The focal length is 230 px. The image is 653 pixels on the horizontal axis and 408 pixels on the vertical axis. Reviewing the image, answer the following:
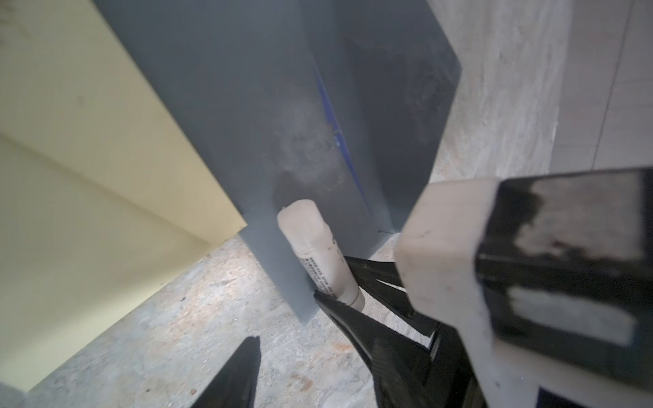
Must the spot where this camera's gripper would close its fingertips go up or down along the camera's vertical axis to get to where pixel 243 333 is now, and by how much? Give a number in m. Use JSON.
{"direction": "down", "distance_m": 0.020}

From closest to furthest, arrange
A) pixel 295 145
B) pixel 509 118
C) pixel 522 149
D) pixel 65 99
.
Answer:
1. pixel 65 99
2. pixel 295 145
3. pixel 509 118
4. pixel 522 149

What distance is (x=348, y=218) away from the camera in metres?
0.17

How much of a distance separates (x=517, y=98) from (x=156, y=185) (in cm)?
39.9

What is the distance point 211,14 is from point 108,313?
135 mm

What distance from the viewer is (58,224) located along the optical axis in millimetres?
89

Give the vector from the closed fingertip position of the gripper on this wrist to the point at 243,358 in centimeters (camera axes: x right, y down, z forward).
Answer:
(-2.4, -0.7, -1.7)

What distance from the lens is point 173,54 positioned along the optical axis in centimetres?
9.7

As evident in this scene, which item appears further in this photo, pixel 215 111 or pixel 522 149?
pixel 522 149

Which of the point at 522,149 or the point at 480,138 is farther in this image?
the point at 522,149

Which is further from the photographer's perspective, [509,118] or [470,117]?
[509,118]

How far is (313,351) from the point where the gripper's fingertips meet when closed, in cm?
10.9

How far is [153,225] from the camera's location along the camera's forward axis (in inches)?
4.18

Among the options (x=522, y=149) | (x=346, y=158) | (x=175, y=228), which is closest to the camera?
(x=175, y=228)

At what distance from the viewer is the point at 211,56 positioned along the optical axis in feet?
0.34

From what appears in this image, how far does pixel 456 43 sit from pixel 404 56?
0.12m

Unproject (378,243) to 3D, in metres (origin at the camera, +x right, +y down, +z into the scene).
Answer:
(0.056, 0.022, 0.202)

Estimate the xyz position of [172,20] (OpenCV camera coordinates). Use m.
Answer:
(-0.059, -0.077, 0.094)

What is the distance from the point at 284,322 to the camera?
166 millimetres

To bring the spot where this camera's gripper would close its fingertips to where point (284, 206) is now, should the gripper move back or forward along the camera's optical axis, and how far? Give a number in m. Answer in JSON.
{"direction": "forward", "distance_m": 0.047}

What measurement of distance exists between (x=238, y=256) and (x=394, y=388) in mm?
100

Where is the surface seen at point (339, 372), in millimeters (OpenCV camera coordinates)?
(23, 137, 215)

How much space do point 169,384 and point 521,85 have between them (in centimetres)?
45.1

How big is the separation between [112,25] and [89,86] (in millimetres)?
23

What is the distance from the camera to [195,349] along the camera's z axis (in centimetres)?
13.4

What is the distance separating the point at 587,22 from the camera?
0.37m

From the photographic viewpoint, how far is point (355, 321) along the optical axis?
12.6 centimetres
